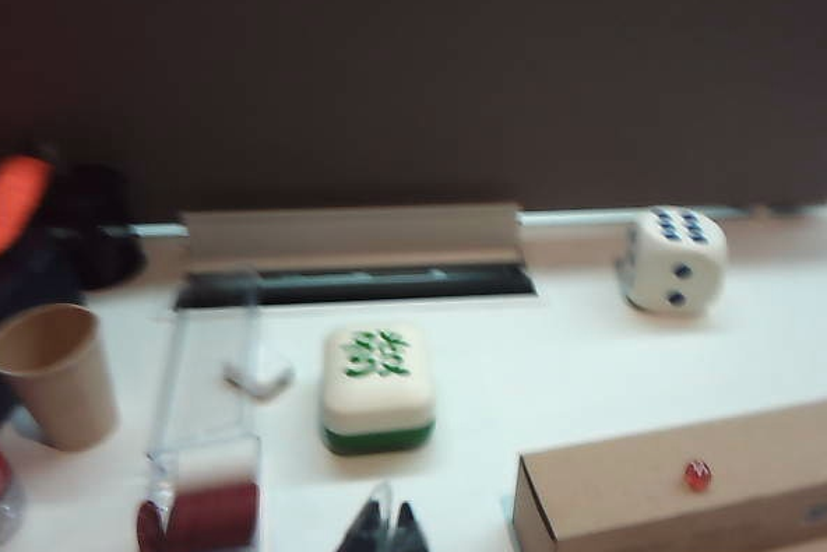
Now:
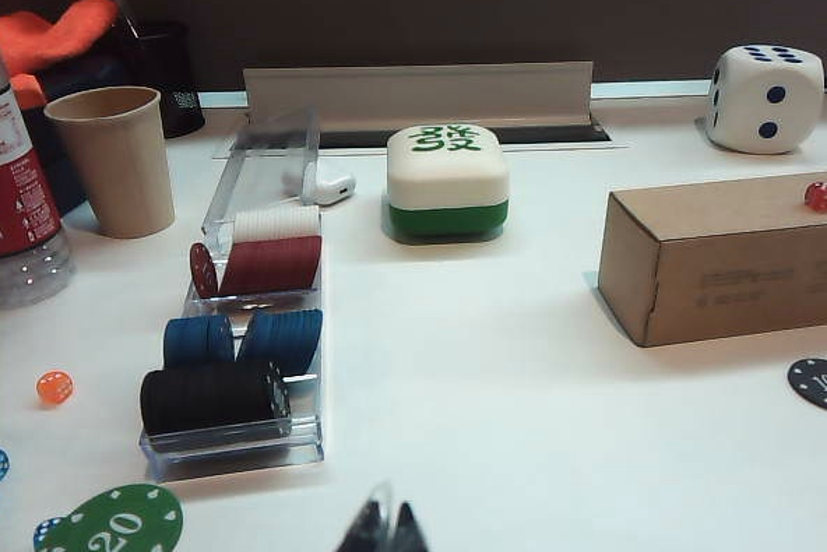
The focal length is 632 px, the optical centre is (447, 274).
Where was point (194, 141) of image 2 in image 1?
[133, 294]
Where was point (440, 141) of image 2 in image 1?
[372, 360]
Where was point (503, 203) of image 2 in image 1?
[429, 424]
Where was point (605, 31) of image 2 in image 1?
[534, 172]
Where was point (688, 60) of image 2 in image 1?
[611, 195]
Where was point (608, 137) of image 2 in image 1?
[533, 288]
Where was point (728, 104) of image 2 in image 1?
[642, 272]
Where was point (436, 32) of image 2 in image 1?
[374, 174]
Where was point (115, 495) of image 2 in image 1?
out of view
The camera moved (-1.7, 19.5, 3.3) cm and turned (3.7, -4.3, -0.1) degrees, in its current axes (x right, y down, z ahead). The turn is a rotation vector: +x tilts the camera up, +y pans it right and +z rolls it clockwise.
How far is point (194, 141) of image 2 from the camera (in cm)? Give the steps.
In image 1: (133, 294)
Lens distortion: small
Corrected for the turn = (133, 294) rotated by (-3.7, 4.3, 0.1) degrees = (189, 333)
Disparity in y = 333 - 141 = 192 px
Pixels from centre = 333 - 274 = 59 px
Depth = (focal length * move down - pixels from centre * move ahead) / disparity = (632 * 19.5 - 59 * 3.3) / 192 = (12324 - 194.7) / 192 = 12129.3 / 192 = 63.2 cm
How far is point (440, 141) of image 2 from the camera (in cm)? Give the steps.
In image 1: (372, 360)
Lens distortion: small
Corrected for the turn = (372, 360) rotated by (-3.7, 4.3, 0.1) degrees = (419, 401)
Disparity in y = 401 - 141 = 260 px
Pixels from centre = 401 - 274 = 127 px
Depth = (focal length * move down - pixels from centre * move ahead) / disparity = (632 * 19.5 - 127 * 3.3) / 260 = (12324 - 419.1) / 260 = 11904.9 / 260 = 45.8 cm
